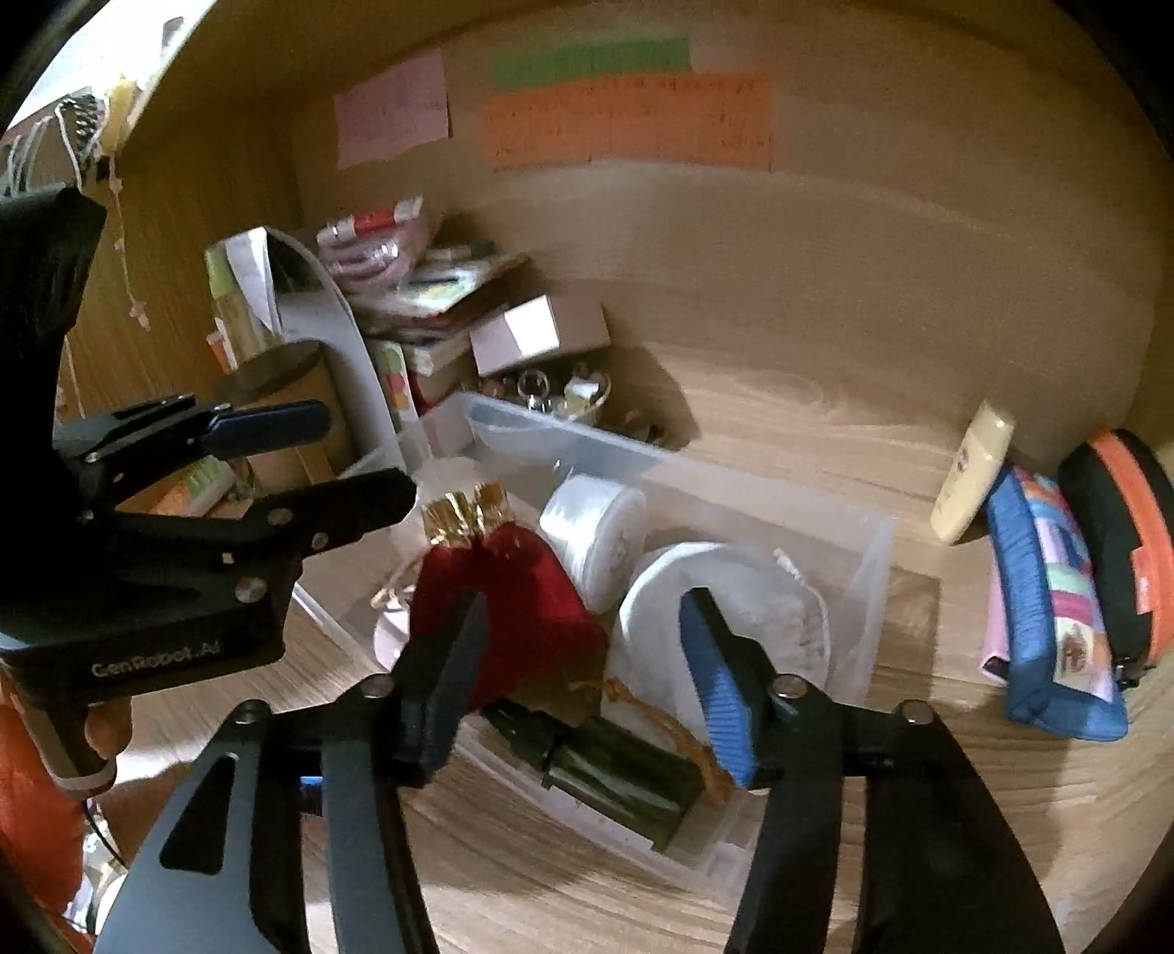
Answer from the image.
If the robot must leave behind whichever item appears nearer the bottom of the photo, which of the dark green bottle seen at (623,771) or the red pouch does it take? the red pouch
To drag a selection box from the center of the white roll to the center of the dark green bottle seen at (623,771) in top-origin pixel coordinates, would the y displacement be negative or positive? positive
